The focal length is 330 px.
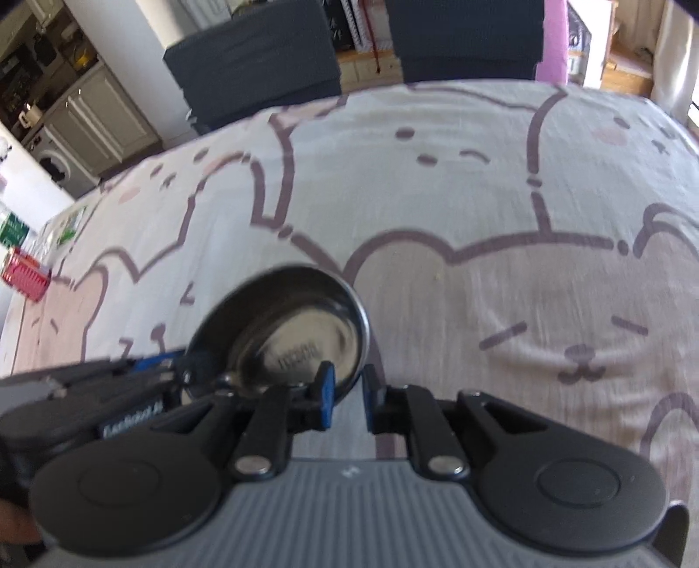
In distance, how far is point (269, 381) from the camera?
6.59 inches

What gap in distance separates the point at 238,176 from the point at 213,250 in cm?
9.7

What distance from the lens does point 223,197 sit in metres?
0.31

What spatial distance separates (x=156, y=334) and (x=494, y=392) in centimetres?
27.8

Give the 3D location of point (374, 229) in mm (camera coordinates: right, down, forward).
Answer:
(19, -53, 250)

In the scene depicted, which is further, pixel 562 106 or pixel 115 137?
pixel 115 137

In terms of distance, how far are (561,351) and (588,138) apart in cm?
24.2

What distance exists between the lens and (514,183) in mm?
239

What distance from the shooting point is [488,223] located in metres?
0.23

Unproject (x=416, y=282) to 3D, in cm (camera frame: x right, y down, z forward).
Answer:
(4.6, -1.0, 22.2)

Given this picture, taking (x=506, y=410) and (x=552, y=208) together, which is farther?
(x=552, y=208)

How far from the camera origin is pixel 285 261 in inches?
10.12

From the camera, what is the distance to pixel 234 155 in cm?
34.4

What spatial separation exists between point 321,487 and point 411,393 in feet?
0.15

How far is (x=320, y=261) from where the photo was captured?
248 mm

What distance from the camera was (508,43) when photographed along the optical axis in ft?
1.78

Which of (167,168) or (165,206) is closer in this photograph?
(165,206)

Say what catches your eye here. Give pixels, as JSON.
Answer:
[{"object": "washing machine", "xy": [60, 171]}, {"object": "red basket", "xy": [24, 279]}]
